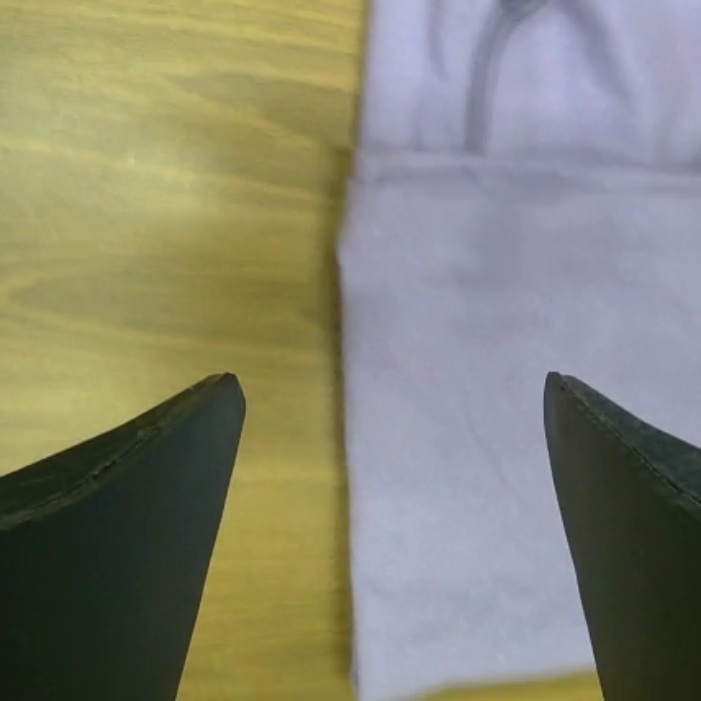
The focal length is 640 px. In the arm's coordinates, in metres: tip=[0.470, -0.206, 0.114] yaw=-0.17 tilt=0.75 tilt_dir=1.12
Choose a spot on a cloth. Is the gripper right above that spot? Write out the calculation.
Cloth: at (621, 185)
Spot straight below the gripper: (337, 318)
Error right in the image ≈ 0.113 m
Error up in the image ≈ 0.049 m
Image right, in the arm's axes = (cos(yaw), sin(yaw)) = (cos(-0.17), sin(-0.17)) = (0.986, -0.169)
Image up, in the arm's axes = (-sin(yaw), cos(yaw)) = (0.169, 0.986)
Move = error right · image right + error up · image up = 0.113 · (0.986, -0.169) + 0.049 · (0.169, 0.986) = (0.120, 0.029) m
Goal = tip + move = (0.470, -0.206) + (0.120, 0.029) = (0.590, -0.177) m
Distance to move = √(0.120² + 0.029²) = 0.123 m
Lined up (within 0.02 m)? 0.123 ≥ 0.02, so no
